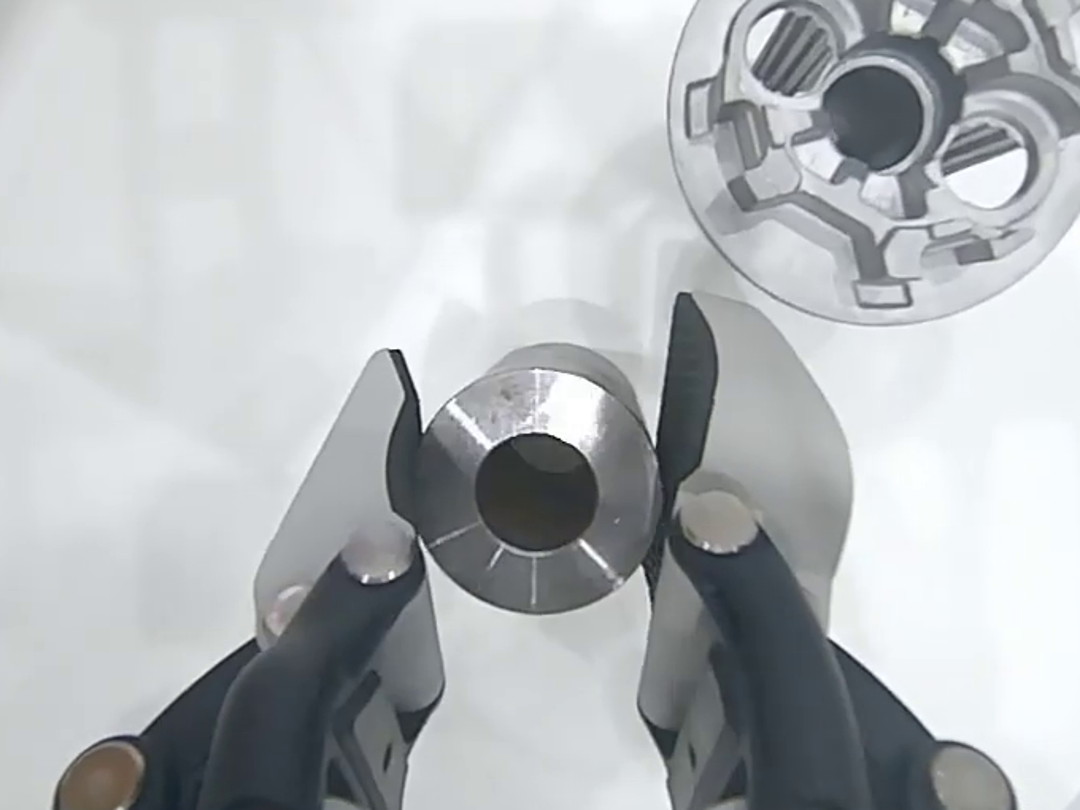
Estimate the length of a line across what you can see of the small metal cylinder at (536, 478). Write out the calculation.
Real size ≈ 3.3 cm
Edge pixels: (418, 478), (656, 478)
Apparent size = 656 − 418 = 238 px
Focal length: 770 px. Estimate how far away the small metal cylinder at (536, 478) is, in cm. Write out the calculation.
Distance = focal length × real size / apparent size = 770 × 3.3 / 238 = 10.7 cm
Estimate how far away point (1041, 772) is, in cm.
16.0
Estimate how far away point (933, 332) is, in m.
0.154
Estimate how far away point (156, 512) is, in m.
0.175
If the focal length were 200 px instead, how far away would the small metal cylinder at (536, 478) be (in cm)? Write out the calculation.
Distance = focal length × real size / apparent size = 200 × 3.3 / 238 = 2.8 cm
